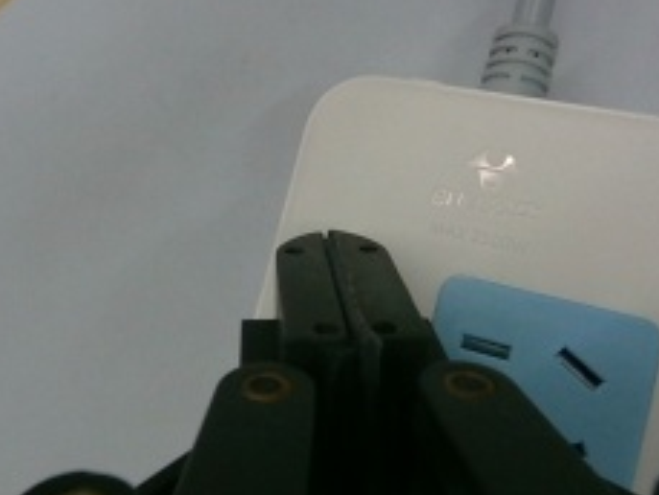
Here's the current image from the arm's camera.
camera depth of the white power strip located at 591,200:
4.2 inches
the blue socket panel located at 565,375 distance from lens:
4.1 inches
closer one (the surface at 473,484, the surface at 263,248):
the surface at 473,484
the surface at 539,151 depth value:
4.3 inches
